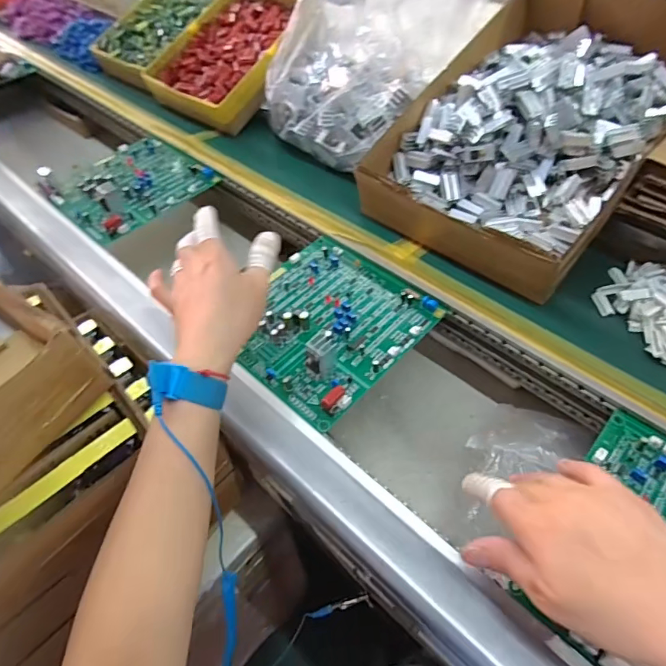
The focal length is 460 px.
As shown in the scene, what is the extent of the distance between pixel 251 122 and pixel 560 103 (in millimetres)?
436

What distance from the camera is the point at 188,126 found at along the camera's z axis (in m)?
0.718

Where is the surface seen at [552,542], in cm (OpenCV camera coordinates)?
(11.6, 11.1, 24.4)

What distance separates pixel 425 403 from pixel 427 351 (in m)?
0.069

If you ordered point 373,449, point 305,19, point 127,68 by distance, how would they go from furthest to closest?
point 127,68, point 305,19, point 373,449

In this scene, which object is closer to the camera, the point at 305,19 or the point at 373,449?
the point at 373,449

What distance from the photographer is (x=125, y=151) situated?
2.286ft

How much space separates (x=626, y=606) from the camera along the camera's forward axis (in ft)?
0.715

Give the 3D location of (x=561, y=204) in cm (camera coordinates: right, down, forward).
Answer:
(23.5, -13.2, 47.7)

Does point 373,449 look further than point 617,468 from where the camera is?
Yes

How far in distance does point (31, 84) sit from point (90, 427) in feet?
3.305

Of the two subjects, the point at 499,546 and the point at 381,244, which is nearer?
the point at 499,546

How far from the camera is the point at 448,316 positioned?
0.474 m

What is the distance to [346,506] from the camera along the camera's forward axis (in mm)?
346

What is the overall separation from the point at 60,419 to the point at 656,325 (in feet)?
1.671

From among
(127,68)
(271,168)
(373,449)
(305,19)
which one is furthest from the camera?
(127,68)

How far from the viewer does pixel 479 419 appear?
1.671ft

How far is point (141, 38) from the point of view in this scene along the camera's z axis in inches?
32.39

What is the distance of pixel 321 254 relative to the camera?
0.528 m

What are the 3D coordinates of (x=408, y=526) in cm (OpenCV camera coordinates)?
(5.4, 14.0, 33.4)

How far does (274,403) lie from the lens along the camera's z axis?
0.403 m

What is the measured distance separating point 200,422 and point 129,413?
0.078 meters

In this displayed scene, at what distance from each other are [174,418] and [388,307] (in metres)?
0.254
